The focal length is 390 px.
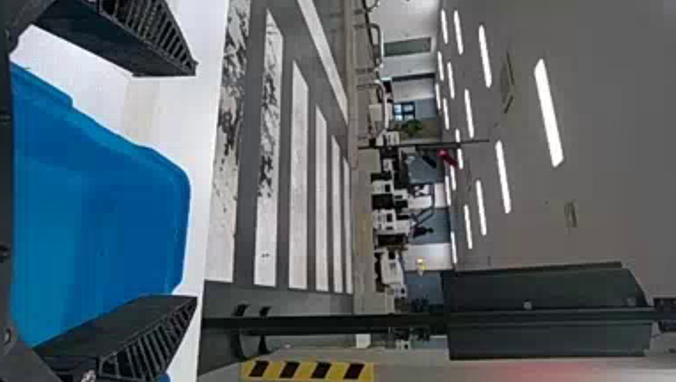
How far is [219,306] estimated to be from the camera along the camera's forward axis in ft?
6.962

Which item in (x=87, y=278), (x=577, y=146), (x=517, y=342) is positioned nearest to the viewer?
(x=87, y=278)

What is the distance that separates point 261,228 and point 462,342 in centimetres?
170.1

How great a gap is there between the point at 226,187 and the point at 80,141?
2.045 meters

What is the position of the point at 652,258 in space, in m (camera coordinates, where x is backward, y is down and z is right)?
(-2.715, 0.475, 2.213)

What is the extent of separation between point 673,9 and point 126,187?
11.174 ft

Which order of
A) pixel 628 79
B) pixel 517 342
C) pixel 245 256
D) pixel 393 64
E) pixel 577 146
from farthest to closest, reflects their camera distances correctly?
pixel 393 64 > pixel 577 146 > pixel 628 79 > pixel 245 256 > pixel 517 342

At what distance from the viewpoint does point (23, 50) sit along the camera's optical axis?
32.6 centimetres

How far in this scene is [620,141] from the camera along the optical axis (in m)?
3.040

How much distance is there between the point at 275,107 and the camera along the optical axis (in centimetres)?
328.2

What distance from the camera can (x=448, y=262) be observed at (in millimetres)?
7133

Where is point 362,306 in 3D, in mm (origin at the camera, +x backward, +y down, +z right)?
(-6658, 1979, 426)

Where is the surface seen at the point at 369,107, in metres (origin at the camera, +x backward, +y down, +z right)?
(-6.968, -1.517, 0.578)

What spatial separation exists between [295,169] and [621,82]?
9.237 ft

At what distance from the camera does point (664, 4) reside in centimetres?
256.2

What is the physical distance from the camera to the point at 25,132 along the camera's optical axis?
0.933 ft

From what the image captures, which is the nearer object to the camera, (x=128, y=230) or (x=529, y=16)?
(x=128, y=230)

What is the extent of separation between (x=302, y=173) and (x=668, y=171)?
293.3cm

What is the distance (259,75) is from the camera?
2.955 metres

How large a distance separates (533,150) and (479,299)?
3758mm

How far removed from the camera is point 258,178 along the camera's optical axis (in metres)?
2.791

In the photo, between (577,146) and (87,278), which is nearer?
(87,278)

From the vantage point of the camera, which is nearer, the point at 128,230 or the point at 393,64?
the point at 128,230
